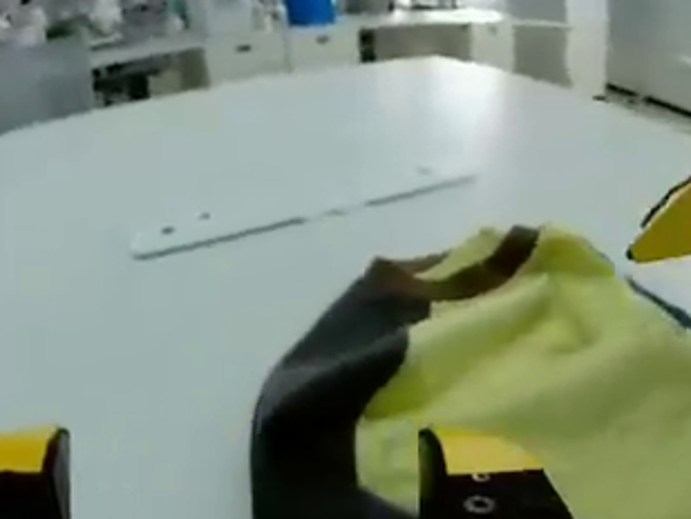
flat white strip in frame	yes
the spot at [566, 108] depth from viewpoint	64.0 centimetres
